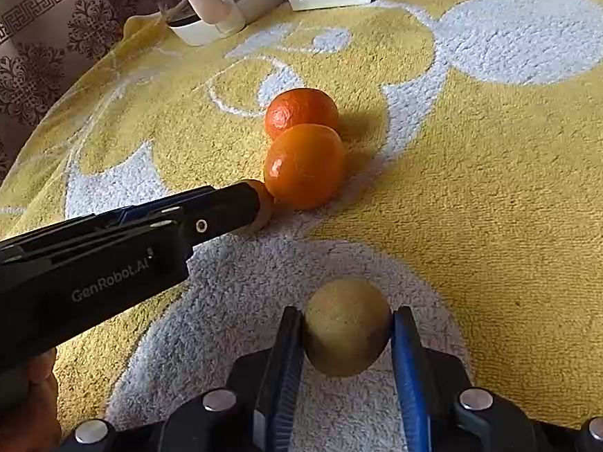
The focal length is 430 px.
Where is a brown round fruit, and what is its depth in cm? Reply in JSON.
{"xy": [346, 330], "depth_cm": 11.0}
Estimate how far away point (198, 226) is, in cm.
15.1
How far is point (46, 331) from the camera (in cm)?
8.5
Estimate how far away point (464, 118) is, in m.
0.217
